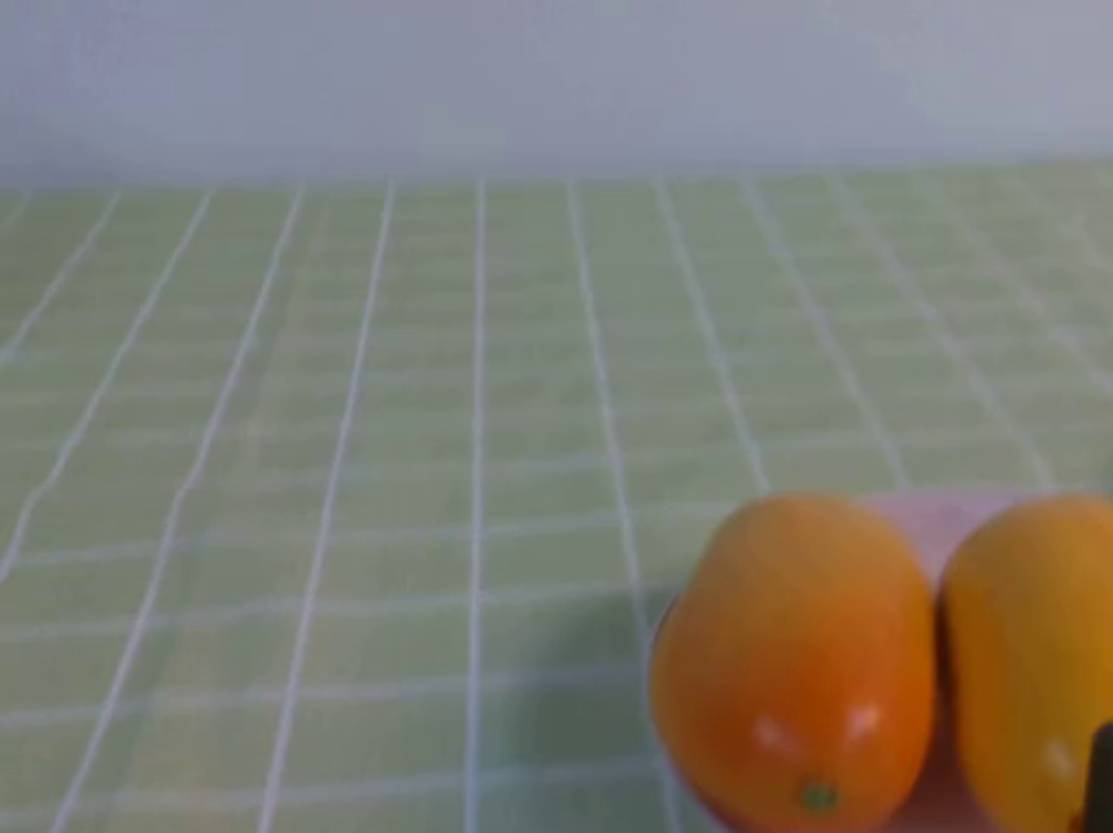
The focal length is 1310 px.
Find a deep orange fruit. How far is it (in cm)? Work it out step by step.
Position in the image: (793, 659)
Opposite edges: (651, 666), (932, 666)
Span in the image = 932 - 651 = 281 px
True span: about 6.4 cm
Distance = focal length * true span / span in the image = 1310 * 6.4 / 281 = 29.8 cm
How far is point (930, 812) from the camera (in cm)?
31.2
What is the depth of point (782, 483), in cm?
44.6
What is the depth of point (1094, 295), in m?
0.570
